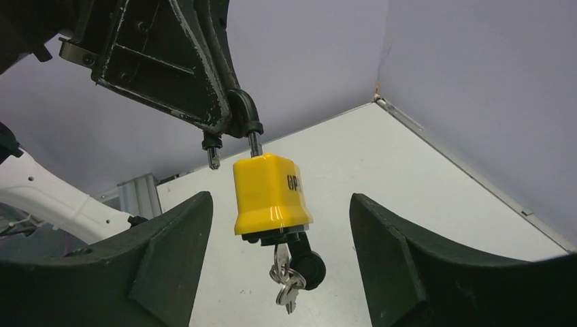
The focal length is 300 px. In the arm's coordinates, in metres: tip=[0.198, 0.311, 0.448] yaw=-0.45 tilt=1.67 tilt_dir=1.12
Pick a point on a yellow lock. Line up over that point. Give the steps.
Yellow lock: pixel (273, 211)
Where the gripper would land: (280, 199)
Error right in the image ≈ -0.002 m
Error up in the image ≈ -0.020 m
Image right, in the arm's axes = (cos(yaw), sin(yaw)) = (cos(-0.45), sin(-0.45)) = (0.900, -0.435)
Image up, in the arm's axes = (-sin(yaw), cos(yaw)) = (0.435, 0.900)
Move = error right * image right + error up * image up = -0.002 * (0.900, -0.435) + (-0.020) * (0.435, 0.900) = (-0.010, -0.017) m
Target = tip + move = (0.198, 0.311) + (-0.010, -0.017) = (0.188, 0.294) m
Length of the move = sqrt((-0.010)^2 + (-0.017)^2) = 0.01972 m
Lined up before the move (within 0.02 m)? 0.01972 < 0.02, so yes
